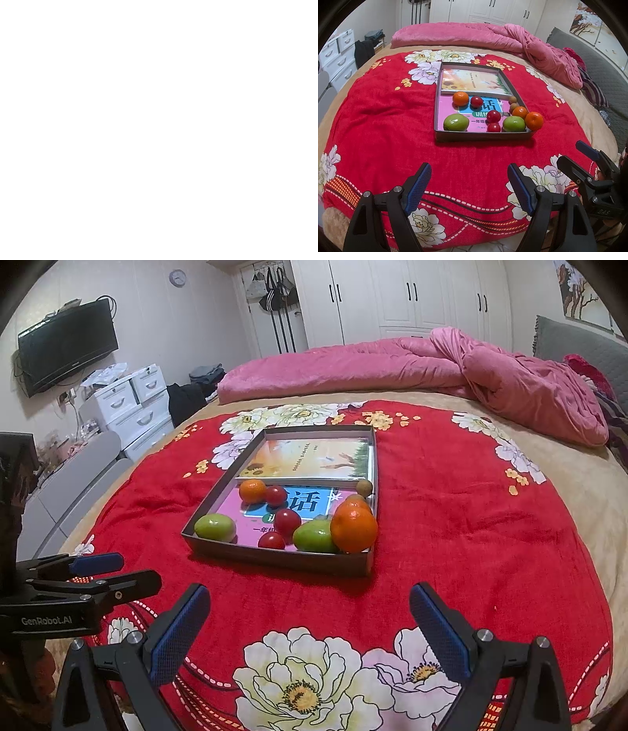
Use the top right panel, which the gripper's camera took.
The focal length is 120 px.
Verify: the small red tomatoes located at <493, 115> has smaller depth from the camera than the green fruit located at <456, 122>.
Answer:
No
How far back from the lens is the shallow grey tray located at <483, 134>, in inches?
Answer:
8.6 in
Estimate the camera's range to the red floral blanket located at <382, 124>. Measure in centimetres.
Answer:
21.3 cm
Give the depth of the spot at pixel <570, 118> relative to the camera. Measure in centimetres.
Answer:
34.9 cm
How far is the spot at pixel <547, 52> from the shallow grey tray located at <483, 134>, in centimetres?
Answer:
71.5 cm
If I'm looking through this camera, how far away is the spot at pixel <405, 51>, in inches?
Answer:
18.9 in
